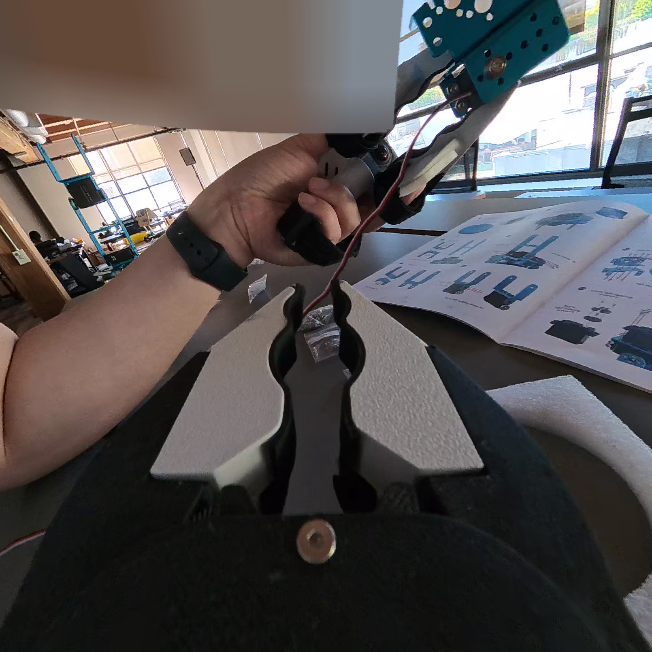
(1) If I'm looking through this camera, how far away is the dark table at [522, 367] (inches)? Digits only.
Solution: 8.8
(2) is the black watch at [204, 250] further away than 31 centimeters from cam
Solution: no
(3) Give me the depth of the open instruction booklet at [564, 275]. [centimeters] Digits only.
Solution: 29.7
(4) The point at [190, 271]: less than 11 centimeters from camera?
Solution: no
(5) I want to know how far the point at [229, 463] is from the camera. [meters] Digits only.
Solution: 0.066
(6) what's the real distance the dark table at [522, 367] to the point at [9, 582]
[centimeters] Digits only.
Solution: 33.7
